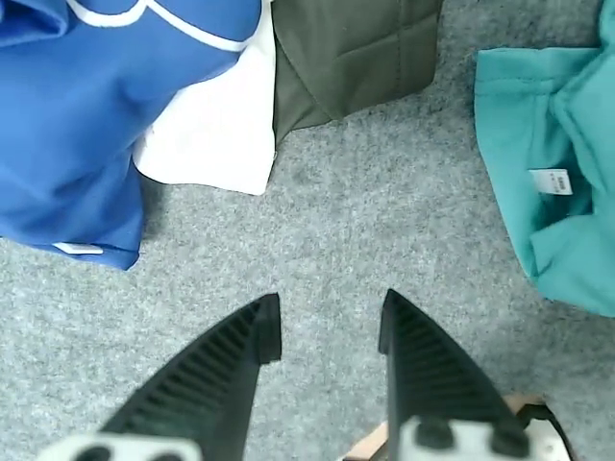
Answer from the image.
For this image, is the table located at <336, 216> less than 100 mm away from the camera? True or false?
False.
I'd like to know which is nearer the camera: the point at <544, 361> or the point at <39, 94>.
The point at <39, 94>.
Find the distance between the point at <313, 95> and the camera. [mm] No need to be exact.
177 mm.
